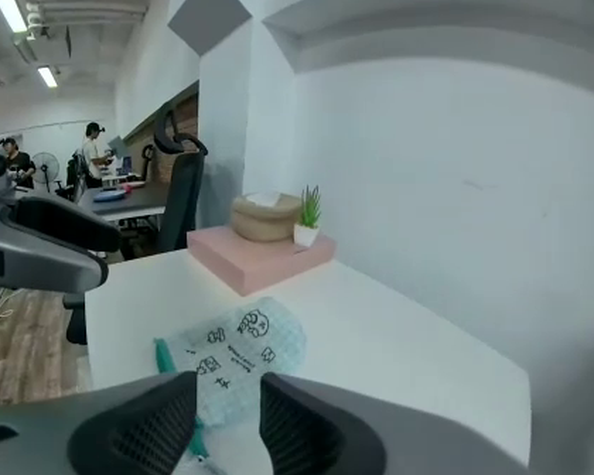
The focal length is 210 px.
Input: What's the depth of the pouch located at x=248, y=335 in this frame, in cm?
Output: 24.6 cm
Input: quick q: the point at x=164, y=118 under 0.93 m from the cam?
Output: yes
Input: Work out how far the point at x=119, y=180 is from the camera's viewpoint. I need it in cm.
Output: 231.3 cm
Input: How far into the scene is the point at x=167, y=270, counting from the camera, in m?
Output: 0.407 m
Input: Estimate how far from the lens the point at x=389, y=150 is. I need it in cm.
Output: 55.6 cm
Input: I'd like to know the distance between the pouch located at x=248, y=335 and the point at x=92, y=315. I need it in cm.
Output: 26.8 cm
